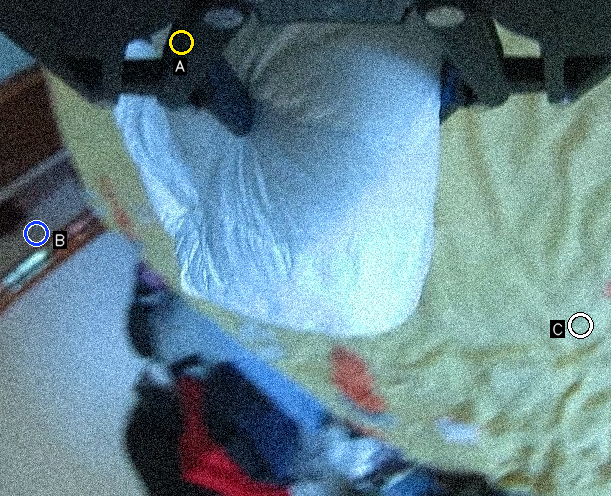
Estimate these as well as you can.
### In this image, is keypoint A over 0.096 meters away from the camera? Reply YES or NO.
NO.

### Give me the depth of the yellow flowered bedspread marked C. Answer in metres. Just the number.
0.20

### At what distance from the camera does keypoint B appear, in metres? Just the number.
3.14

